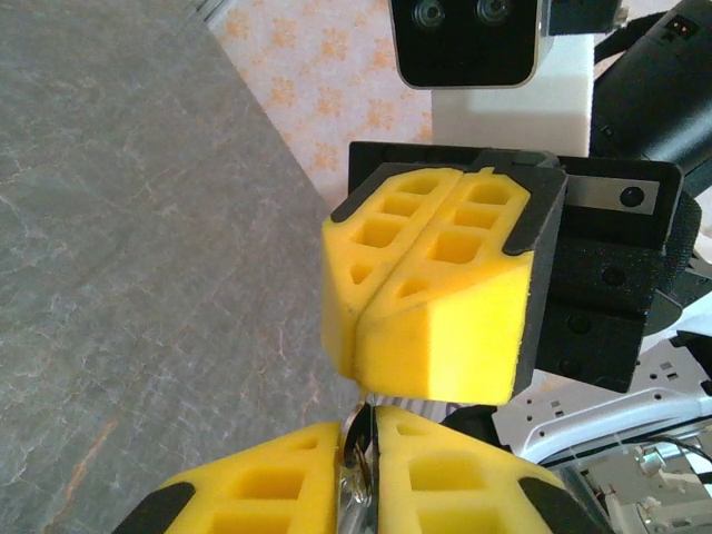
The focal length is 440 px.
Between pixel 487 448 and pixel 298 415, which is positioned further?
pixel 298 415

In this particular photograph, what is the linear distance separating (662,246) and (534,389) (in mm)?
385

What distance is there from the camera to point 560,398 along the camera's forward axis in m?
0.445

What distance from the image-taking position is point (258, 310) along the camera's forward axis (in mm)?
485

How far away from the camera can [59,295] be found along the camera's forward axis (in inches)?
12.39

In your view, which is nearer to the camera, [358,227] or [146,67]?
[358,227]

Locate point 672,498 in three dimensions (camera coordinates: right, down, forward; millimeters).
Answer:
(869, 624, 1173)

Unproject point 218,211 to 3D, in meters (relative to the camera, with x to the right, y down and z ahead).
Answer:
(-0.156, -0.066, 0.516)

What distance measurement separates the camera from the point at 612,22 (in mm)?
113

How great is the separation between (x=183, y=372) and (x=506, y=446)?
32.2 cm

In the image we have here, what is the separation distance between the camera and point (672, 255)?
0.703ft

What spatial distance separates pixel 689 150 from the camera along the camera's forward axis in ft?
0.562

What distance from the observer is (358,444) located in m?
0.085

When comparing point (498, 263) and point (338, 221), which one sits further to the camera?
point (338, 221)

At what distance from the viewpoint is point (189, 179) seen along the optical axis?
0.501 meters

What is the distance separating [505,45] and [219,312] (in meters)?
0.376
